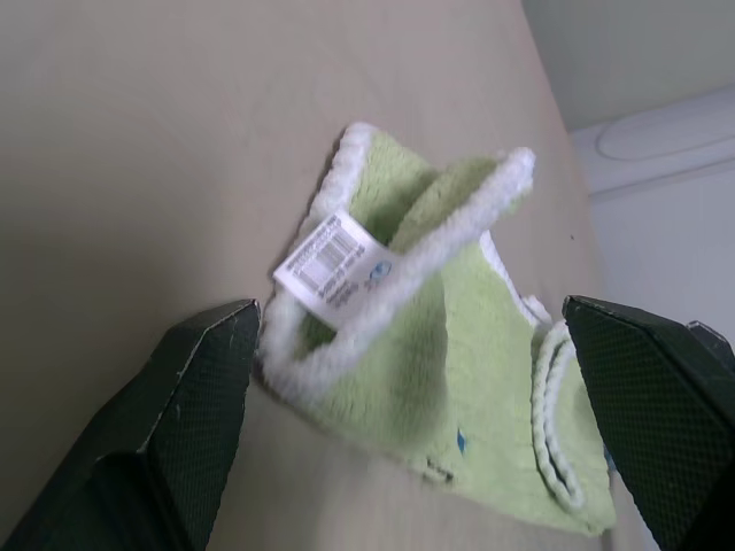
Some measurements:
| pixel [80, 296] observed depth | 7 cm |
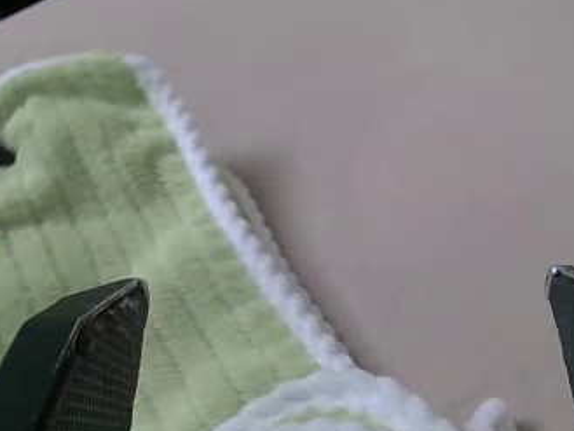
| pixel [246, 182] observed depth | 29 cm |
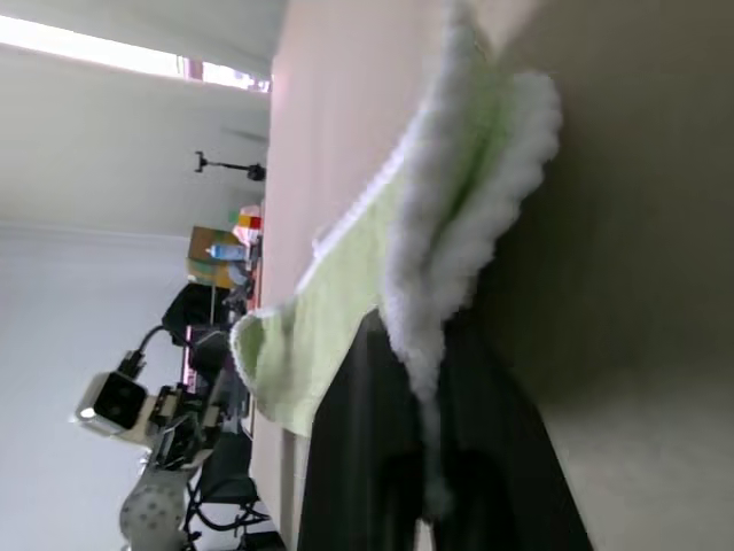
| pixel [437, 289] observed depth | 7 cm |
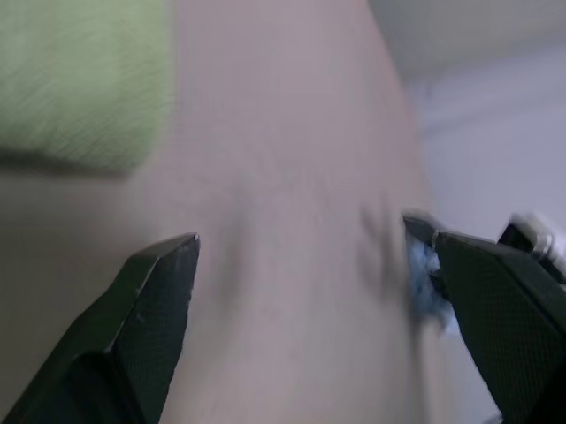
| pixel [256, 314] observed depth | 19 cm |
